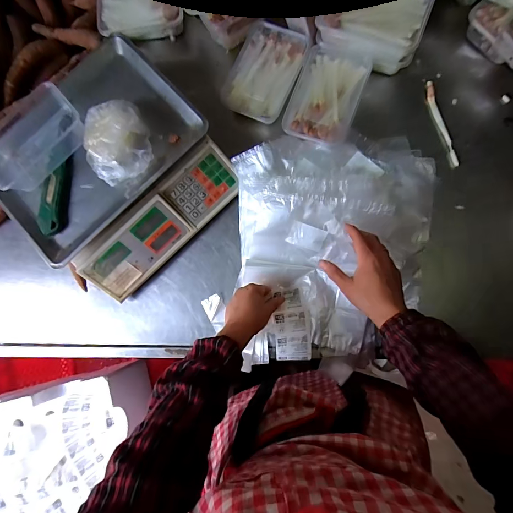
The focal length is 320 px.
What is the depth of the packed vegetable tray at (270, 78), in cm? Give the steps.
Edges: (285, 28), (244, 116)
True size ≈ 17.1 cm
Size in the image = √((285 - 244)² + (116 - 28)²) = 97 px
Distance from the camera = focal length · true size / size in the image = 320 · 17.1 / 97 = 56.4 cm
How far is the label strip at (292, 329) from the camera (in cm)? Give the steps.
Edges: (288, 289), (295, 361)
True size ≈ 12.2 cm
Size in the image = √((295 - 288)² + (361 - 289)²) = 72 px
Distance from the camera = focal length · true size / size in the image = 320 · 12.2 / 72 = 54.2 cm
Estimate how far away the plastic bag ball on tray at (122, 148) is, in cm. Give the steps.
Edges: (116, 99), (116, 186)
True size ≈ 13.2 cm
Size in the image = 186 - 99 = 87 px
Distance from the camera = focal length · true size / size in the image = 320 · 13.2 / 87 = 48.6 cm
